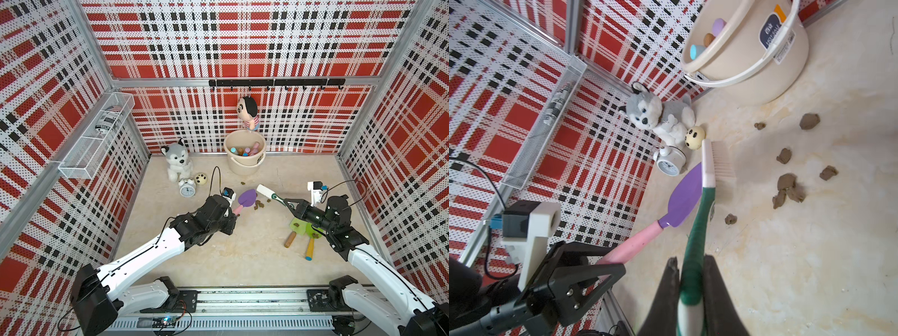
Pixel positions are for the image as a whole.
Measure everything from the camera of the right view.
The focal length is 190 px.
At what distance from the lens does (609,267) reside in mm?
255

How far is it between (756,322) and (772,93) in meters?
0.36

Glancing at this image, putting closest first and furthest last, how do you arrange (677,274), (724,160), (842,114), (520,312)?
(677,274) → (724,160) → (520,312) → (842,114)

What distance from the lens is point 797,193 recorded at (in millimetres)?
262

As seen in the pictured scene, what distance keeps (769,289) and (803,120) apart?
0.25 metres

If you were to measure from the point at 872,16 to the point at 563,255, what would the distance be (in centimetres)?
56.7

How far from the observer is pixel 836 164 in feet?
0.79

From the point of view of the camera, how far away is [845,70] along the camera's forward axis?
274 mm

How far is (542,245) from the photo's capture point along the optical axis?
0.24 meters

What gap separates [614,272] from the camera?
256 mm

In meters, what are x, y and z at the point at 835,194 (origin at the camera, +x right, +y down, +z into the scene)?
(0.212, 0.032, 0.230)

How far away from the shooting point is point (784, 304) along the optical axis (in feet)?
0.78

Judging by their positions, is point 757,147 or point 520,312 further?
point 757,147

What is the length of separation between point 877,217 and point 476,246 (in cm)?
89.8

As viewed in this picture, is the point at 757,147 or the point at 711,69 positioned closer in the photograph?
the point at 711,69

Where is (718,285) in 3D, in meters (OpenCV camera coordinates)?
(0.018, 0.043, 0.074)

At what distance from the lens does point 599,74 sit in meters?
0.79
